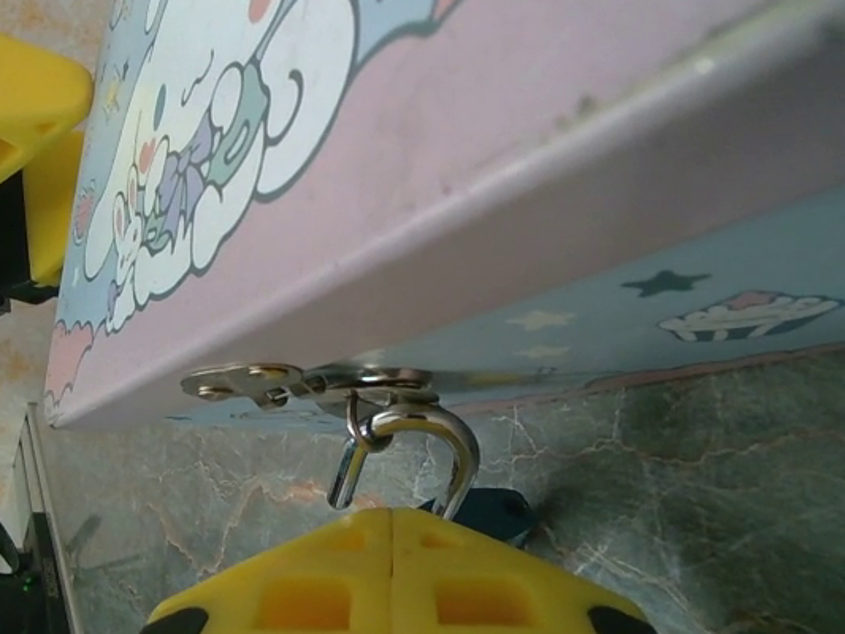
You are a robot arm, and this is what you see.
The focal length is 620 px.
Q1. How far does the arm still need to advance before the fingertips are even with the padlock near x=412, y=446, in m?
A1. about 0.051m

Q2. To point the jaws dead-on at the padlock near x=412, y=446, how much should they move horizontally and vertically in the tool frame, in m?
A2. right 0.004m and down 0.024m

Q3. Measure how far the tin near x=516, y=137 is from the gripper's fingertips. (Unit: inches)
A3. about 2.9in

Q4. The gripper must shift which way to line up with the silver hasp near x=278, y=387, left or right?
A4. left

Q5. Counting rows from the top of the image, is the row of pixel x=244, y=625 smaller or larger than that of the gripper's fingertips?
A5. larger

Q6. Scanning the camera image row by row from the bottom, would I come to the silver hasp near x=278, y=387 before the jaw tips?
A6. no

